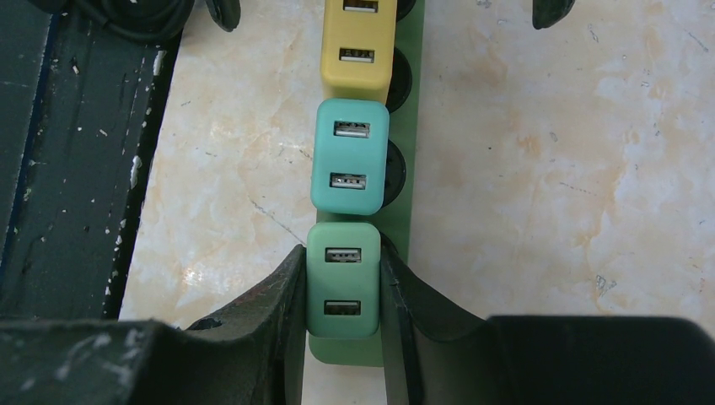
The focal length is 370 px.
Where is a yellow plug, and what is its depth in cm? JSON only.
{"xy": [358, 23], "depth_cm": 12.7}
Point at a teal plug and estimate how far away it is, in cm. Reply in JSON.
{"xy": [353, 120], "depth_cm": 12.6}
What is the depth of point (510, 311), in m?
0.205
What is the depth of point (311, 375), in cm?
20.7
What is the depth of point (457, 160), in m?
0.205
